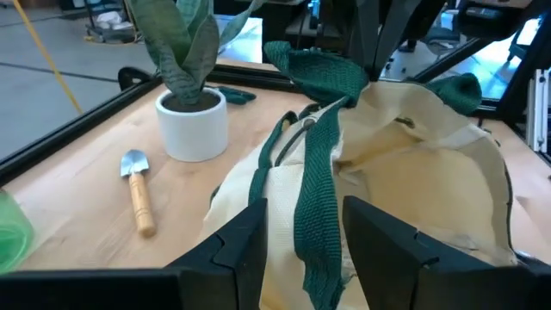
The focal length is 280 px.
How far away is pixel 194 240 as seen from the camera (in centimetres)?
28.3

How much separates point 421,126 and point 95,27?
482.2 cm

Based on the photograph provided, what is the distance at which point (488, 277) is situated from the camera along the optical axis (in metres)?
0.042

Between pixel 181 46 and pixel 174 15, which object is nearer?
pixel 174 15

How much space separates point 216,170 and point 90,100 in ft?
8.446

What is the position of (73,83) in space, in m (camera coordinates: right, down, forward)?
(-1.966, -0.719, 2.656)

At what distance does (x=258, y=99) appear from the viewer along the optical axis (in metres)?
0.573

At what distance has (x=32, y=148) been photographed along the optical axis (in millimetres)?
366

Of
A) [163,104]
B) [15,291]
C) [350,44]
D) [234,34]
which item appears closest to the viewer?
[15,291]

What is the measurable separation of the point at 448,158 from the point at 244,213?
14.5cm

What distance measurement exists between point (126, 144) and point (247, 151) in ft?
0.593

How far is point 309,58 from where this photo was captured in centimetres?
12.7

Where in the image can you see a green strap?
(314, 198)

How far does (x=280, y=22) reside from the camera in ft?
2.839

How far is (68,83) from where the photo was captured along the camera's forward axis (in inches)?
103.39

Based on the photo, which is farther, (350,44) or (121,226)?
(121,226)

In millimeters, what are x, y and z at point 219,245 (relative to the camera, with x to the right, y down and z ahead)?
(-14, 21, 67)

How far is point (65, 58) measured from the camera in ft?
10.468
